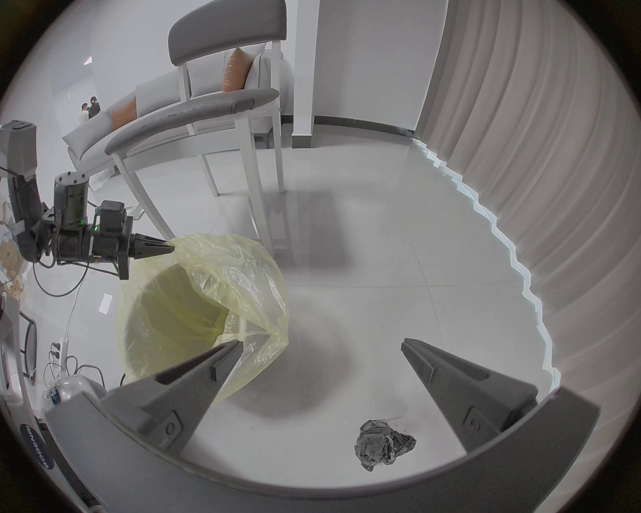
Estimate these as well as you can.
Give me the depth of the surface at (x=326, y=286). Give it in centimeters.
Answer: 51.0 cm
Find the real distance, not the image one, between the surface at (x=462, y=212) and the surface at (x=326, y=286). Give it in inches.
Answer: 37.2 in
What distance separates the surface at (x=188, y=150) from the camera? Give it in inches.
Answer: 10.0 in
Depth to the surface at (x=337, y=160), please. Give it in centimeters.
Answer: 100.7 cm
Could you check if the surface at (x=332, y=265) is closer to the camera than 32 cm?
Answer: nope
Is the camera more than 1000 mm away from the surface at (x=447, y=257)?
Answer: nope
